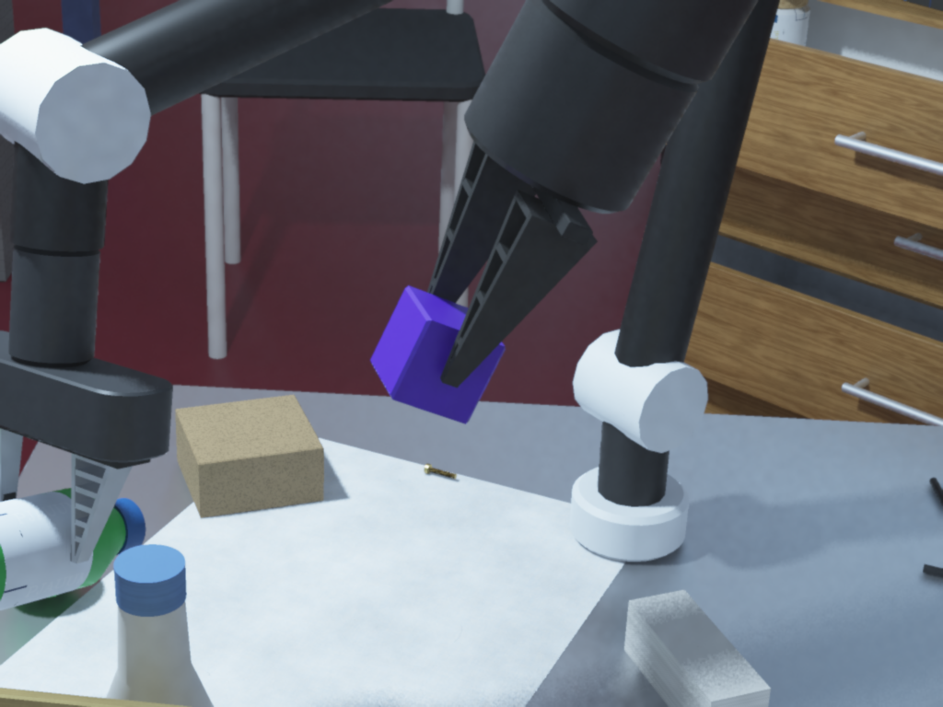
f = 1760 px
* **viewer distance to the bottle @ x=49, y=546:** 0.90m
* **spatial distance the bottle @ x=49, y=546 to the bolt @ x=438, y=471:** 0.43m
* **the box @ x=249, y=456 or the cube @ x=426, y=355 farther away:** the box
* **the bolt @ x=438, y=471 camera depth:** 1.28m
